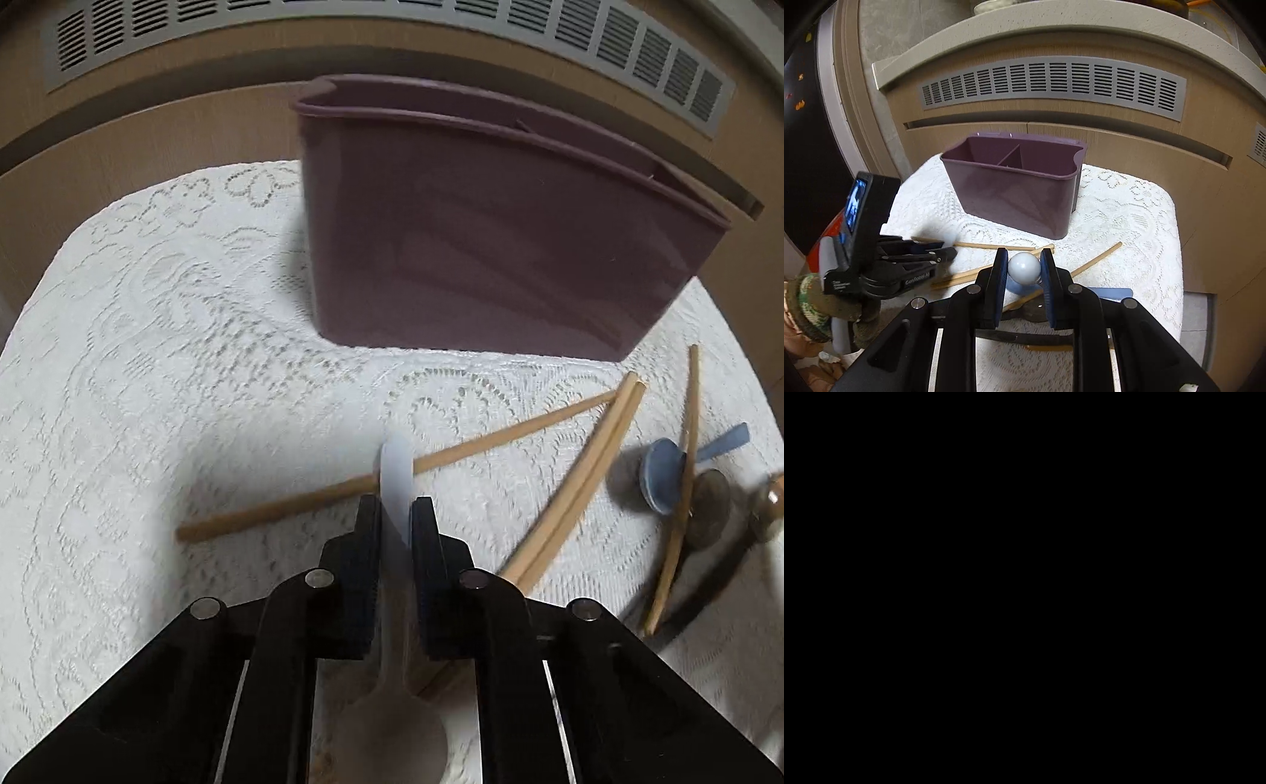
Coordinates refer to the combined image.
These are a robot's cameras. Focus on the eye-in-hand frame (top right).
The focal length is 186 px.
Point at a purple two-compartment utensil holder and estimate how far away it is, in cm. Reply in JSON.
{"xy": [1013, 190], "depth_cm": 21.2}
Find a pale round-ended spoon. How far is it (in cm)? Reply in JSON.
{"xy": [1024, 268], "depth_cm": 10.8}
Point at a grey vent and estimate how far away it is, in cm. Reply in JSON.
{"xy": [1052, 82], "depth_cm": 26.5}
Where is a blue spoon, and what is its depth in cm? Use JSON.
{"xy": [1112, 293], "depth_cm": 17.4}
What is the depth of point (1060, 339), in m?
0.151
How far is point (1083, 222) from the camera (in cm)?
26.2
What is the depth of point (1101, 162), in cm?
33.1
